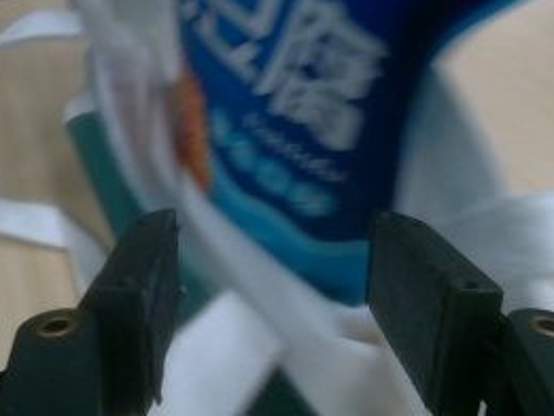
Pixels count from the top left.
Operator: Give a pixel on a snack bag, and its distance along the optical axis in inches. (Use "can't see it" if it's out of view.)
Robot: 291,66, 6 in
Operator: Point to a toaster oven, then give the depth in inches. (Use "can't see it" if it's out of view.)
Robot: can't see it
